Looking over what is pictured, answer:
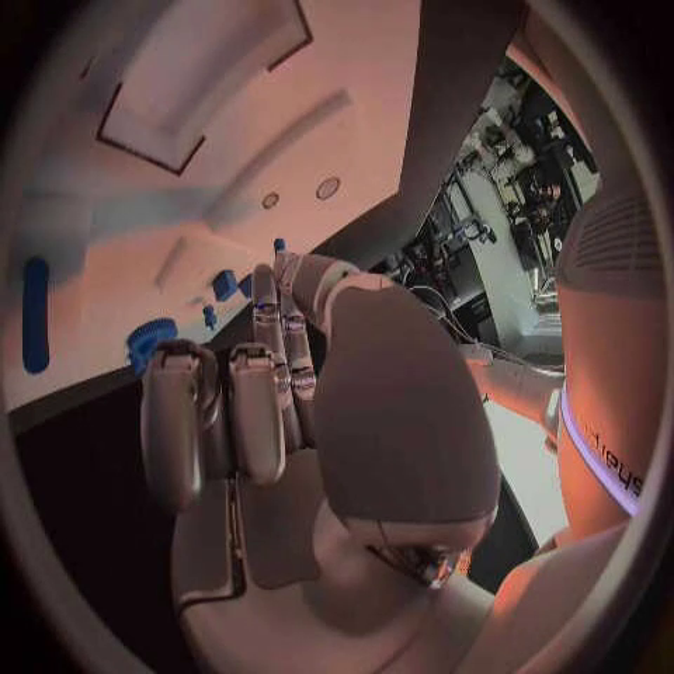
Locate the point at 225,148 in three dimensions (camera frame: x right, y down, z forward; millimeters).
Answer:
(-55, -77, 69)

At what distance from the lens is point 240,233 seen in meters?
0.133

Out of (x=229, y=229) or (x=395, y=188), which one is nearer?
(x=229, y=229)

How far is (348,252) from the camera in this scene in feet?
1.161

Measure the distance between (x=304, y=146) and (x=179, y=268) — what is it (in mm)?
119

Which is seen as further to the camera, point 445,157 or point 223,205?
point 445,157

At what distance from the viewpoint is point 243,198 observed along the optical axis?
103mm

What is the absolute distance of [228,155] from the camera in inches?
2.89

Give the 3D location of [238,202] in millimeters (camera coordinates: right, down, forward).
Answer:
(-63, -70, 104)

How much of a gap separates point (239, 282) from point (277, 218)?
8.4 centimetres

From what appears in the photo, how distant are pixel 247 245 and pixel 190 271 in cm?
5.4

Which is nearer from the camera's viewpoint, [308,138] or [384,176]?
[308,138]

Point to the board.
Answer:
[156,238]

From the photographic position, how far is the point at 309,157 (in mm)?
103

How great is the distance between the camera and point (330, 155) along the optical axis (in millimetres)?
110

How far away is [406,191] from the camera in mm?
237

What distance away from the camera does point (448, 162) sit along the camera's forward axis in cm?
20.2

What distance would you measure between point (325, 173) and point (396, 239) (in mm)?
396
